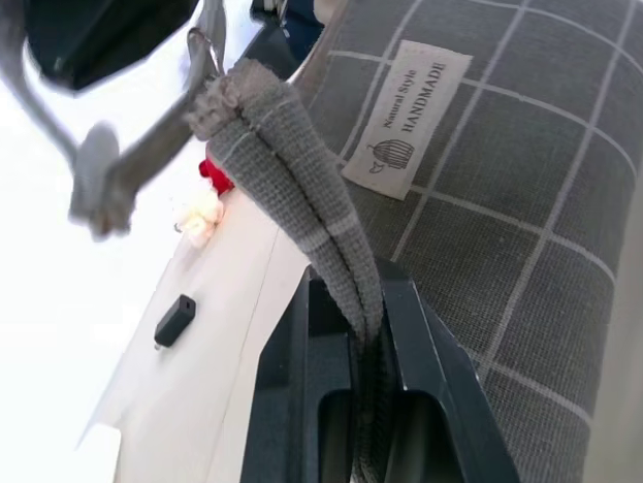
camera depth of the point at (183, 290) (mm) = 590
camera depth of the point at (410, 362) (mm) = 60
camera depth of the point at (500, 104) (mm) = 125
camera depth of the point at (199, 122) (mm) = 59
camera depth of the point at (121, 353) (mm) = 646
camera depth of the point at (363, 318) (mm) = 65
real distance the point at (363, 318) to the point at (370, 193) (mm) = 72
viewer distance to the point at (370, 193) (mm) = 131
